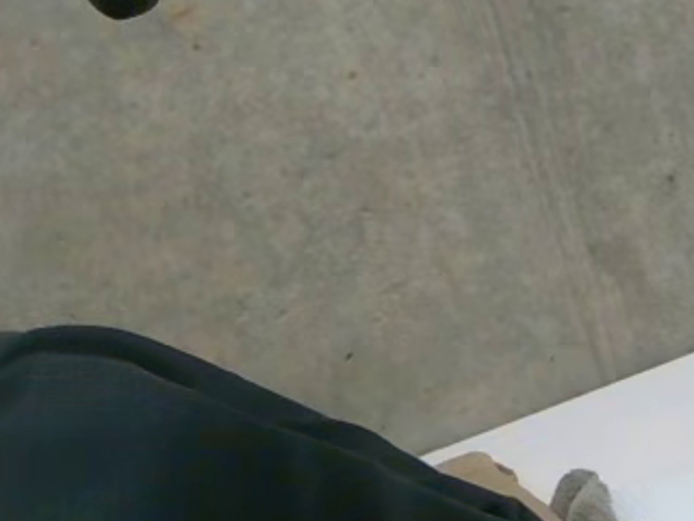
* **the spot at pixel (562, 452) depth:** 25in.
* **the spot at pixel (556, 485) or the spot at pixel (506, 407) farther away:** The spot at pixel (506, 407).
* **the spot at pixel (174, 29) depth (from camera):** 26in.
* **the spot at pixel (428, 44) depth estimate:** 27in.
* **the spot at pixel (521, 259) distance to camera:** 28in.
